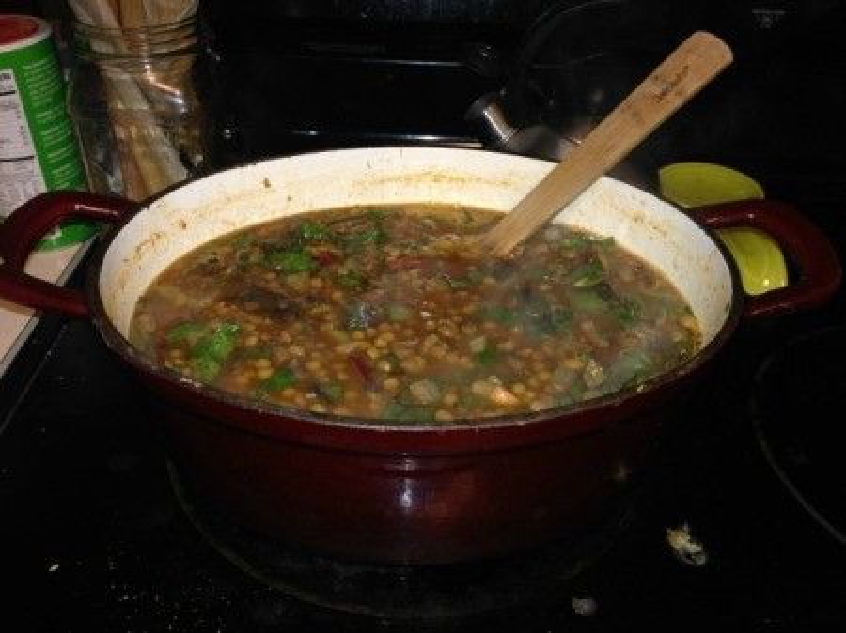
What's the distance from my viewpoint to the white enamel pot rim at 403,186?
0.670 m or so.

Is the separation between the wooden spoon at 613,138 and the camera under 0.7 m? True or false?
True.

